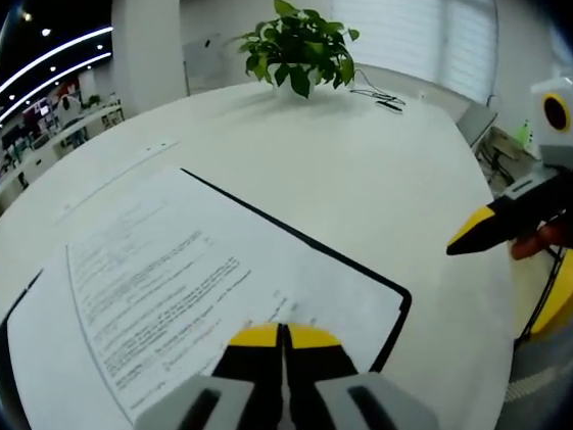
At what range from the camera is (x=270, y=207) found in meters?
0.216

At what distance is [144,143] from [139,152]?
0.192 ft

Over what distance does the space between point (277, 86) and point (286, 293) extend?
0.632m

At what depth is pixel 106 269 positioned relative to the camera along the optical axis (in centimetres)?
14.0

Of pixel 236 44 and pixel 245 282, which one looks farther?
pixel 236 44

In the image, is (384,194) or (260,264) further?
(384,194)

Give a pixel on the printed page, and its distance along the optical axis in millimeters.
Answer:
[169, 276], 141 millimeters

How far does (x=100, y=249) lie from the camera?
156 mm

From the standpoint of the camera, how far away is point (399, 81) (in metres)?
1.573

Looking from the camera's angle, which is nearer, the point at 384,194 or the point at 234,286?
the point at 234,286

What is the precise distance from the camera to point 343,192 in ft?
0.783

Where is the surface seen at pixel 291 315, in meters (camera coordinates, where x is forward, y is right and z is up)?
(0.123, 0.003, -0.062)

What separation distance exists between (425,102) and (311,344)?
1.635 meters

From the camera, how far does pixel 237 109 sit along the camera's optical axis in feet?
1.789

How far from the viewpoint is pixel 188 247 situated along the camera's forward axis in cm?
16.4

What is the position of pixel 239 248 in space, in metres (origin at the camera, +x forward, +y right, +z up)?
(0.164, -0.037, -0.026)

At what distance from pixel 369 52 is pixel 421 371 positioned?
2.352 meters

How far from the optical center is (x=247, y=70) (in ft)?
2.040
